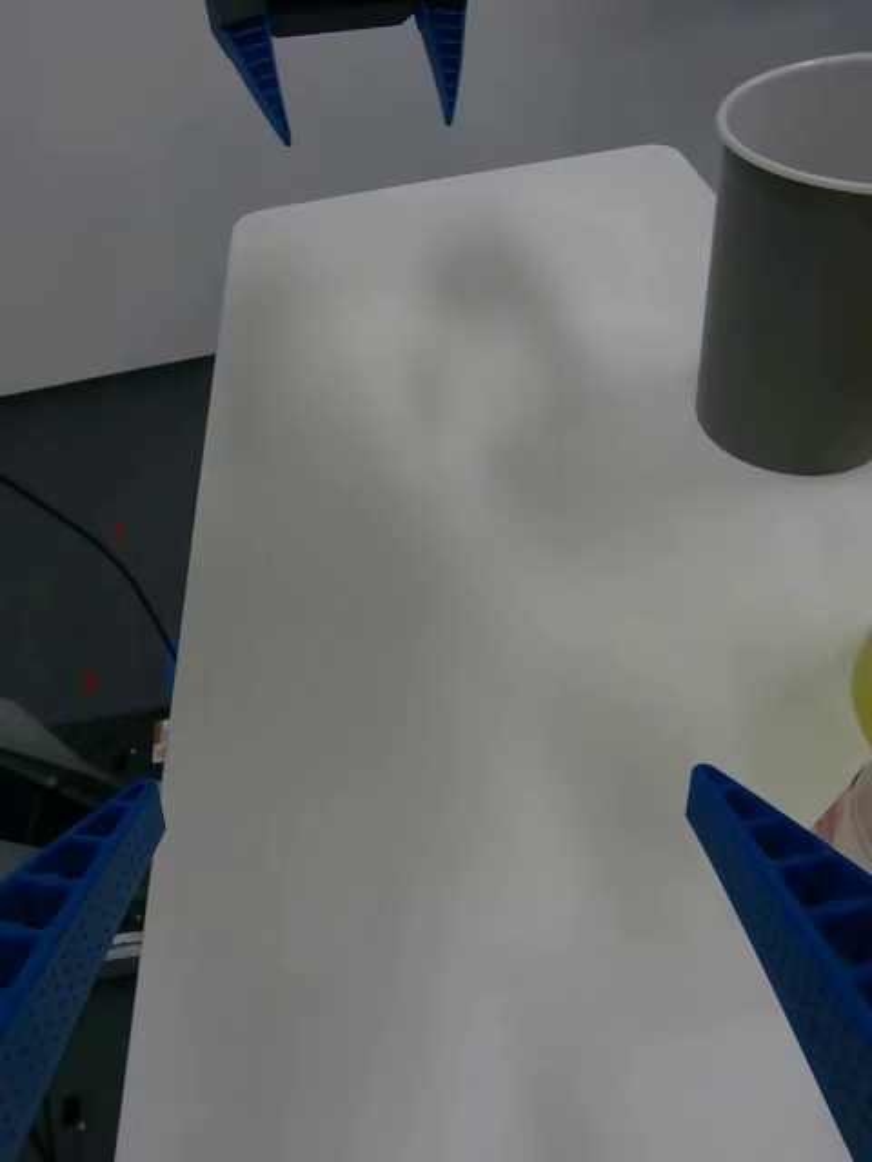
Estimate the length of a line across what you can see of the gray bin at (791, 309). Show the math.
True size ≈ 28.0 cm
Edges: (783, 68), (783, 472)
Apparent size = 472 - 68 = 404 px
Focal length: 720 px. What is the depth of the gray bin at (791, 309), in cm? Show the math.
Distance from the camera = focal length · true size / apparent size = 720 · 28.0 / 404 = 49.9 cm
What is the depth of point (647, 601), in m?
0.507
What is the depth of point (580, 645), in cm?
49.1
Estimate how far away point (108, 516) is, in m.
1.899
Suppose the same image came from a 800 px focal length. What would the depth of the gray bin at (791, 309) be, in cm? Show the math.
Distance from the camera = focal length · true size / apparent size = 800 · 28.0 / 404 = 55.4 cm
